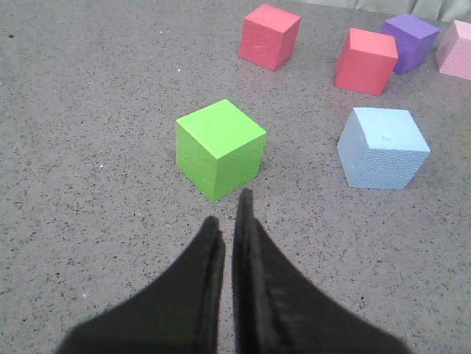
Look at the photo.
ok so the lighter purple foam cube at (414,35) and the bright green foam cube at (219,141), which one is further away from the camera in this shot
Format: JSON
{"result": "lighter purple foam cube"}
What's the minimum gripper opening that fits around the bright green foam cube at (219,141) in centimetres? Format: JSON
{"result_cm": 8.8}
